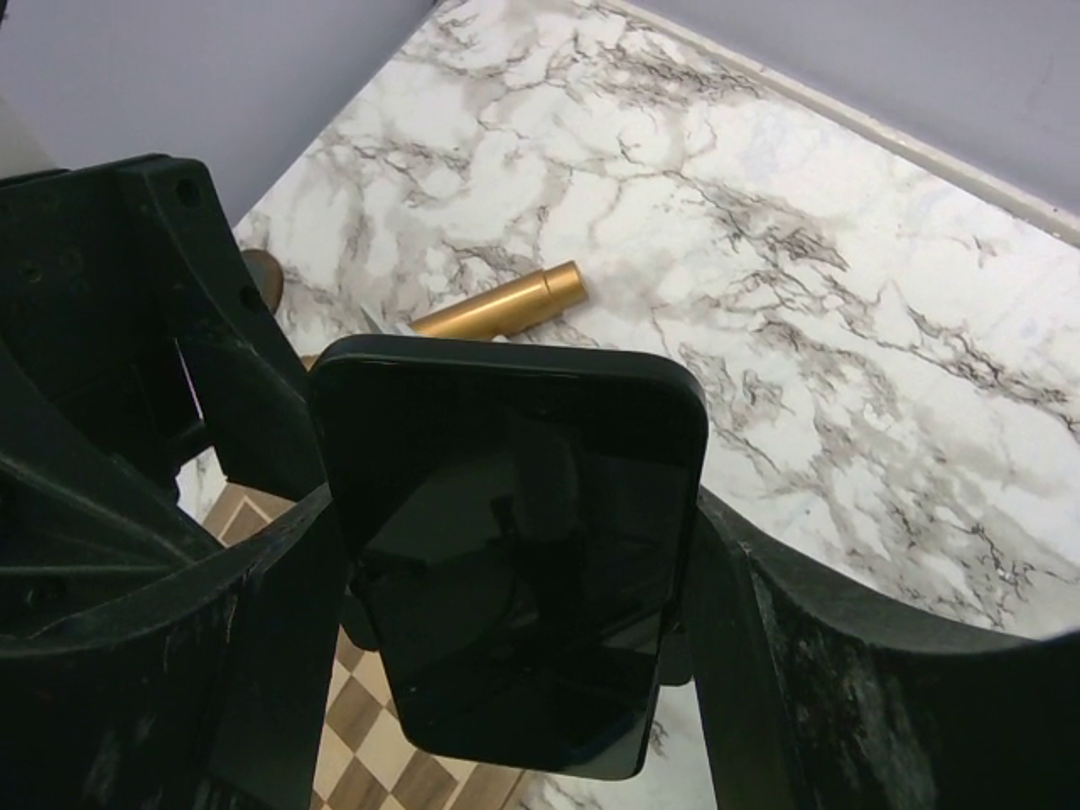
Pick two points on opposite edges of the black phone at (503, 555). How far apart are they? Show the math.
True size: about 6.8 cm
Edges: (345, 541), (681, 571)
Size in the image = sqrt((681 - 345)^2 + (571 - 541)^2) = 337 px
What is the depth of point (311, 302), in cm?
52.8
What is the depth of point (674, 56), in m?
0.465
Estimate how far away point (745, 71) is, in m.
0.439
